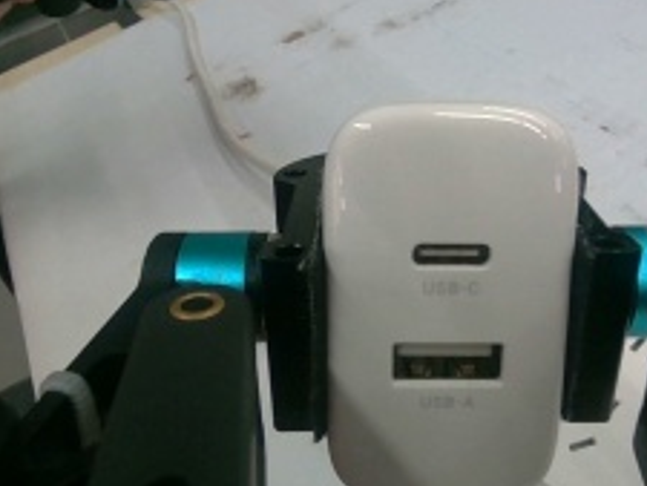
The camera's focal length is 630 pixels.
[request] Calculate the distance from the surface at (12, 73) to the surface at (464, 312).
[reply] approximately 55.9 centimeters
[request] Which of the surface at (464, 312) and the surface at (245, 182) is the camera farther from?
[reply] the surface at (245, 182)
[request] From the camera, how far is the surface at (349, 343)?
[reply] approximately 8.9 centimeters
